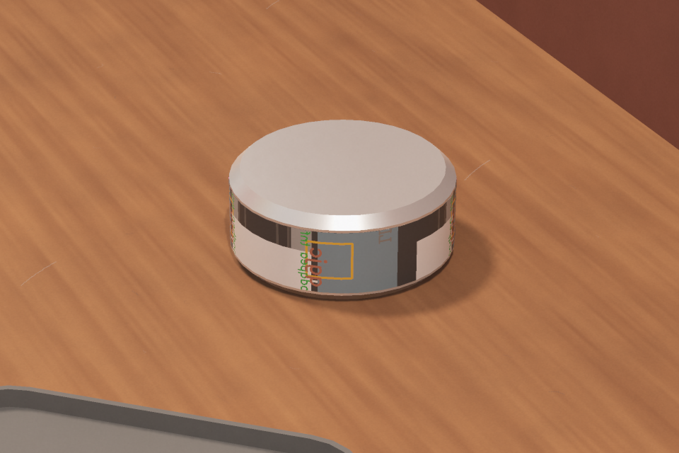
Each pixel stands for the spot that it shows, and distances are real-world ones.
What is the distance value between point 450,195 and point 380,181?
2.6cm

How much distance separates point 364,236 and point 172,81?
0.206m

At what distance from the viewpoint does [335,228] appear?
0.858 meters

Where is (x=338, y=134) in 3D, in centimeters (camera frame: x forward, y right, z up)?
(91.5, 0.0, 3.5)

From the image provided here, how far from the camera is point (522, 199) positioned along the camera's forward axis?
944mm

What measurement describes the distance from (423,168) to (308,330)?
8.0 cm

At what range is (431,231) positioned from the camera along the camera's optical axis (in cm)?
87.5

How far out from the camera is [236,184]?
884 millimetres

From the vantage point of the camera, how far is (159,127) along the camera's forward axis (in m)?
0.998

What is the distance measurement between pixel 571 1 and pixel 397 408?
284mm

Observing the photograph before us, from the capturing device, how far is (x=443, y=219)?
880 millimetres

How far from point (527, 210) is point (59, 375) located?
8.22 inches

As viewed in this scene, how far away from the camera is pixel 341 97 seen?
3.357 feet

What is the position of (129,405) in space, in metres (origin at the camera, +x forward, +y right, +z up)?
(0.796, -0.070, -0.059)

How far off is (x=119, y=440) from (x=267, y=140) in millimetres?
165

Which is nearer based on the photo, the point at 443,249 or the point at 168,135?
the point at 443,249

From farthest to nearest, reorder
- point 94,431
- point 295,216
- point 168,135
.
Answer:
point 168,135 > point 295,216 > point 94,431

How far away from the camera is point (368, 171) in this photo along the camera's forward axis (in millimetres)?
889

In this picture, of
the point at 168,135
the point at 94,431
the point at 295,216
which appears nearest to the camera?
the point at 94,431

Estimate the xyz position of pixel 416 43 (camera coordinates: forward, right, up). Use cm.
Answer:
(107.1, 3.4, 8.2)

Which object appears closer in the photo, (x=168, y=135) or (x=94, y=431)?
(x=94, y=431)

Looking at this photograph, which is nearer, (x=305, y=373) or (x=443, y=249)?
(x=305, y=373)

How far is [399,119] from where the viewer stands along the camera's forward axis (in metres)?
1.005
